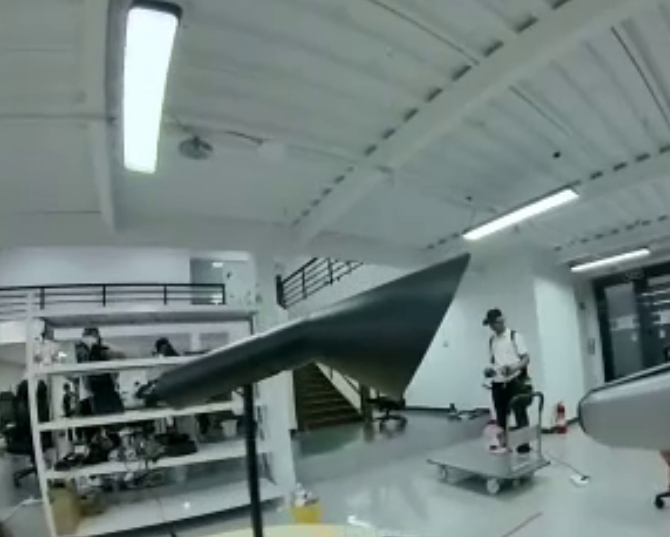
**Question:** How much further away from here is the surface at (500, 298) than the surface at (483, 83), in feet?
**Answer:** 9.2

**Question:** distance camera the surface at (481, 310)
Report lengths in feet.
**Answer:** 16.3

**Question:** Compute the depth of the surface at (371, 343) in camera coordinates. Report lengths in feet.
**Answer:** 1.1

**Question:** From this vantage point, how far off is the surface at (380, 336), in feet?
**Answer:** 1.0

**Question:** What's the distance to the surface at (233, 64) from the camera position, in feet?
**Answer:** 6.5

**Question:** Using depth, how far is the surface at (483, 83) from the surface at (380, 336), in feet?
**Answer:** 7.3

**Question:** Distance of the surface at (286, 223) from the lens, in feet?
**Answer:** 13.4

